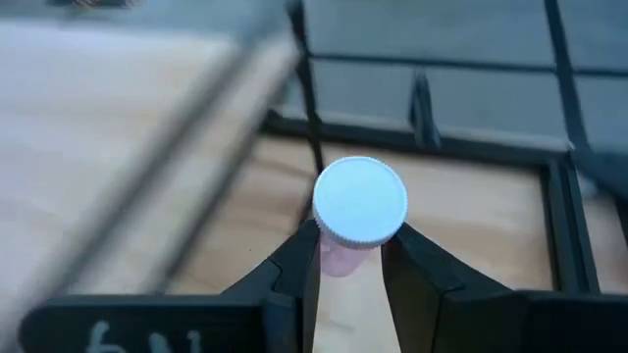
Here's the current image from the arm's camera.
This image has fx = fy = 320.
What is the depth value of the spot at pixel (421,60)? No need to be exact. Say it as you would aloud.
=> one thousand seven hundred eighteen millimetres
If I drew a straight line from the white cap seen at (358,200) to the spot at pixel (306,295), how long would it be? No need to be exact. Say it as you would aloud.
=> twenty-eight millimetres
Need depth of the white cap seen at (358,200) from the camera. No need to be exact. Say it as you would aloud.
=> eighty-five millimetres
